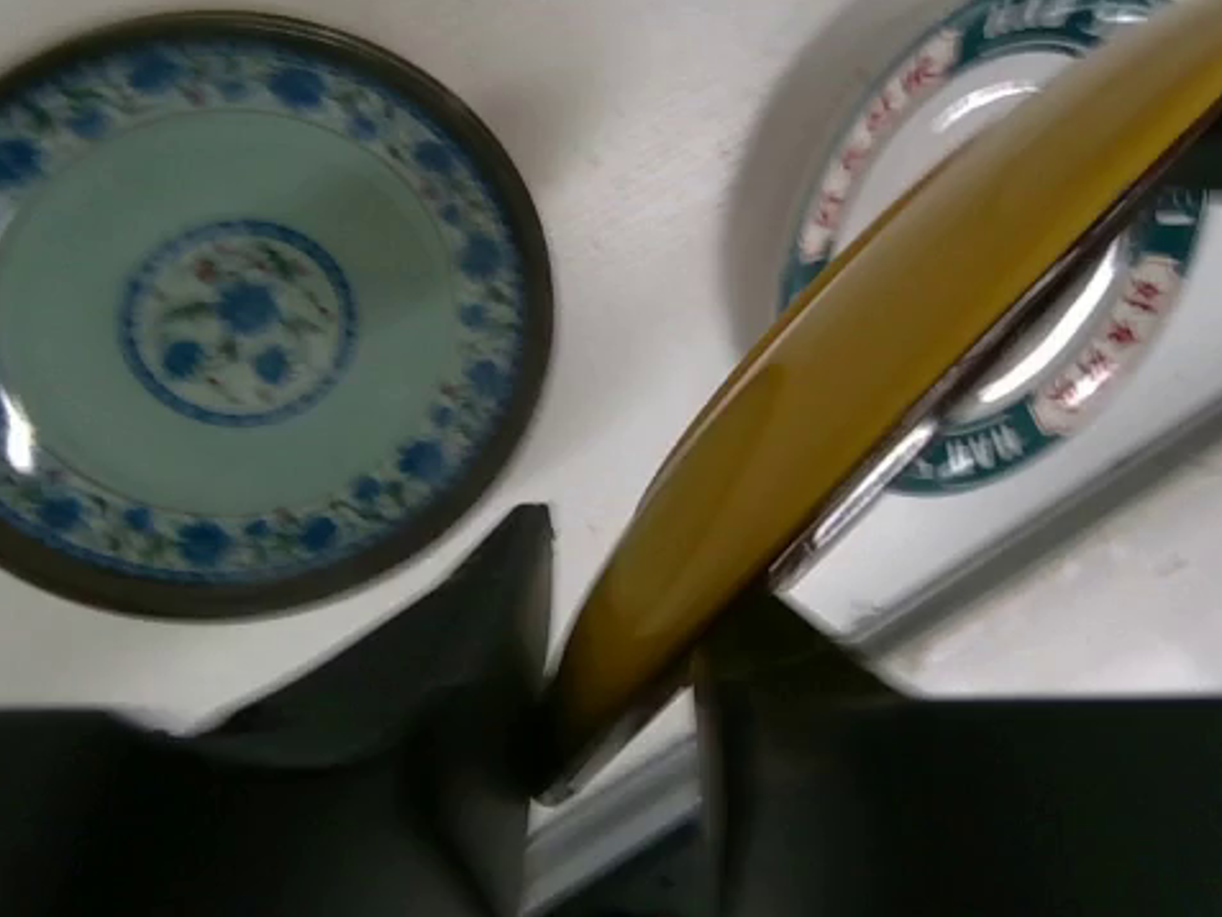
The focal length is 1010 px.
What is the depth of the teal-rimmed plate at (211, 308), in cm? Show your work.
True size ≈ 14.5 cm
Edges: (207, 14), (207, 616)
Apparent size = 616 - 14 = 602 px
Distance = focal length · true size / apparent size = 1010 · 14.5 / 602 = 24.3 cm
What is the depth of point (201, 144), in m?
0.218
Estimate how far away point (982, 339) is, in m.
0.095
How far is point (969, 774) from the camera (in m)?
0.032
